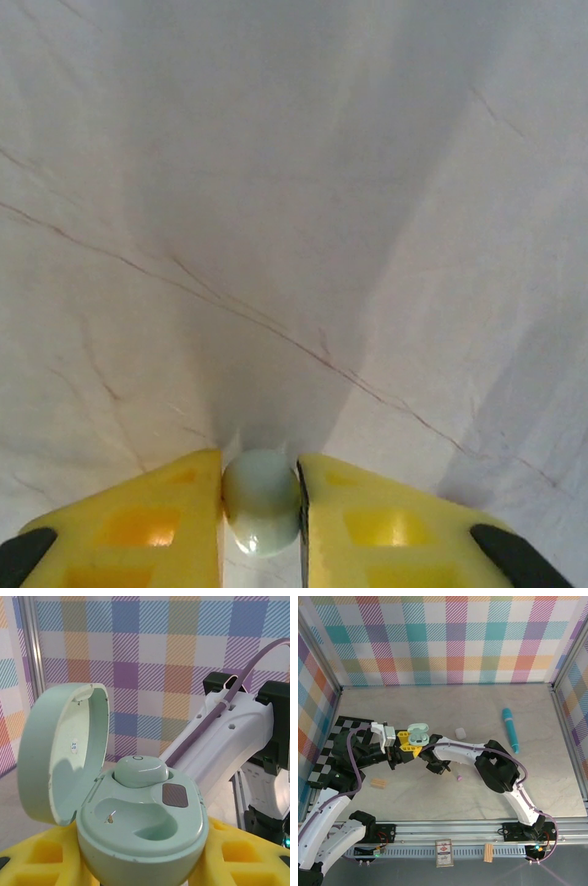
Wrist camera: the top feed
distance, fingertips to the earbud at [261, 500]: 0.010 meters
